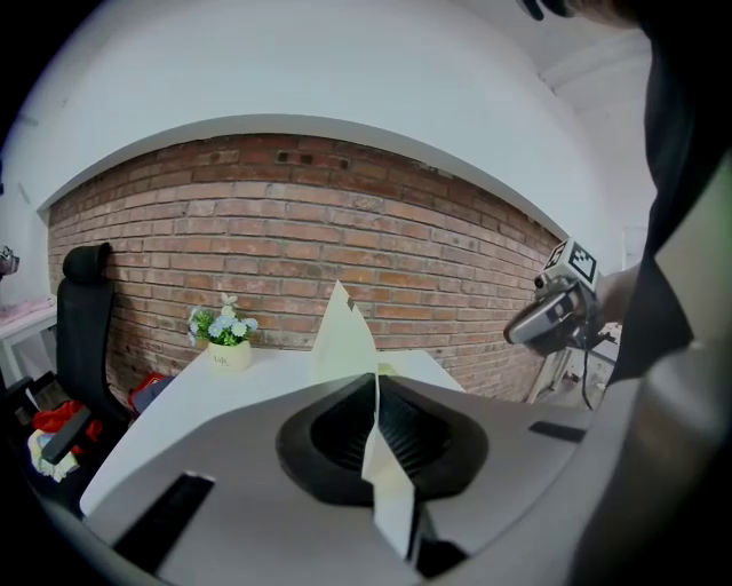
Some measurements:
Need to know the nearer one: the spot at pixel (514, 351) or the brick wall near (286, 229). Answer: The brick wall near (286, 229).
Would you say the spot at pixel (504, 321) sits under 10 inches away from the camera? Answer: No.
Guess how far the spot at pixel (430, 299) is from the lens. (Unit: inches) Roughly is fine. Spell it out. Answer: Twenty-five inches.
